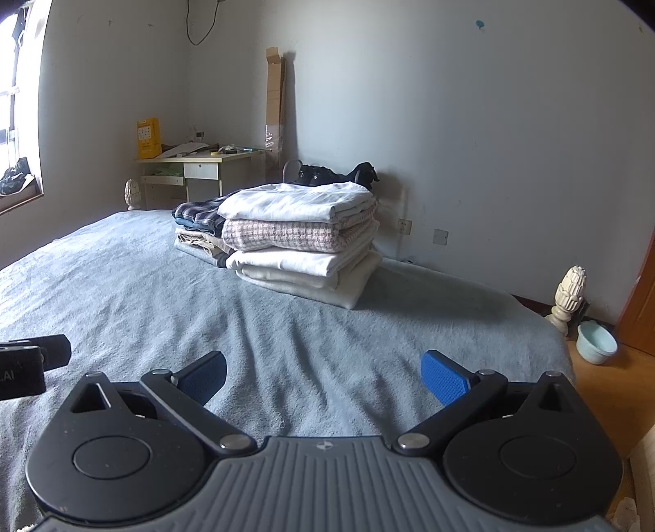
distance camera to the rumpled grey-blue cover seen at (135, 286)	0.7 m
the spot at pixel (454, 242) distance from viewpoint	1.7 m
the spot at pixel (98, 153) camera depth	1.5 m
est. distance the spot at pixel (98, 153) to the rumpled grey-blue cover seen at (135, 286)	1.5 m
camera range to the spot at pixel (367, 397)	0.4 m
